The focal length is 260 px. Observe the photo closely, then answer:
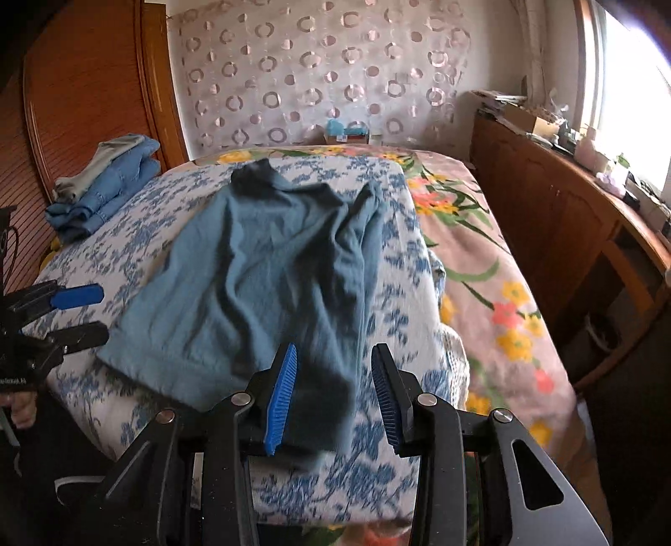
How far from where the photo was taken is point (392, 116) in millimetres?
1669

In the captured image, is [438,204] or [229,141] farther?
[229,141]

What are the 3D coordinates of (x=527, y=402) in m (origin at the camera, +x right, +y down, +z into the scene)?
(0.319, 0.182, 0.312)

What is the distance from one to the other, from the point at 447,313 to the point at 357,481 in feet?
1.456

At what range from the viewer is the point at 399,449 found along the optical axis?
0.064m

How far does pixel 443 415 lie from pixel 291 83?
7.338 ft

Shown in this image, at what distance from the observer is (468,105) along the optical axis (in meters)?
1.486

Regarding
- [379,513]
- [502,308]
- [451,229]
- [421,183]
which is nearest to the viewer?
[379,513]

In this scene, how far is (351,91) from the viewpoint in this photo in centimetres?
158.6

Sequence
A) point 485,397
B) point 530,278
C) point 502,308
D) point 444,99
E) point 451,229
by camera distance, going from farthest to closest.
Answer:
point 444,99
point 530,278
point 451,229
point 502,308
point 485,397

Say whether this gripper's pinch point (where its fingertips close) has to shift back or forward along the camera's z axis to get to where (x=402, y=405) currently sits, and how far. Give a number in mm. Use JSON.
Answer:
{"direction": "back", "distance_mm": 54}

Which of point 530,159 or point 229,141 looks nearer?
point 530,159

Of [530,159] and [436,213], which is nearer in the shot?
[436,213]

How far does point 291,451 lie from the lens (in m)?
0.106

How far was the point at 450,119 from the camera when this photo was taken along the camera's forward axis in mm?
1601

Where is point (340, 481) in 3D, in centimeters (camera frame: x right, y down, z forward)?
(0.4, 8.8, 9.8)

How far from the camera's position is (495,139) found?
4.281ft

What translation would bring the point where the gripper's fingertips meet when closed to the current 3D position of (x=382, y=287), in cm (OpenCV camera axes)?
(3.3, -3.8, 4.6)

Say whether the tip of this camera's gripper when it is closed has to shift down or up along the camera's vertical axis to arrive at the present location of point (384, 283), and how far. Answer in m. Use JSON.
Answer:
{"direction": "up", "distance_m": 0.041}

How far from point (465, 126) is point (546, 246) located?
4.141 ft

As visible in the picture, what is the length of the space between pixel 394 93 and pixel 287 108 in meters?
0.844

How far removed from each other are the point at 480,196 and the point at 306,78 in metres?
1.653

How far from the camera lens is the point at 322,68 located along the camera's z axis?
1.465 m

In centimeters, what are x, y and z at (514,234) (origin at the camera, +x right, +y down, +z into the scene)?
(108.3, -32.9, 126.3)

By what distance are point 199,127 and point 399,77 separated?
1.716 m

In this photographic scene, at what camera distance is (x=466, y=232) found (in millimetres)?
642

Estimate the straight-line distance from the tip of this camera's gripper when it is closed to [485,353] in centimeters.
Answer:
39.9
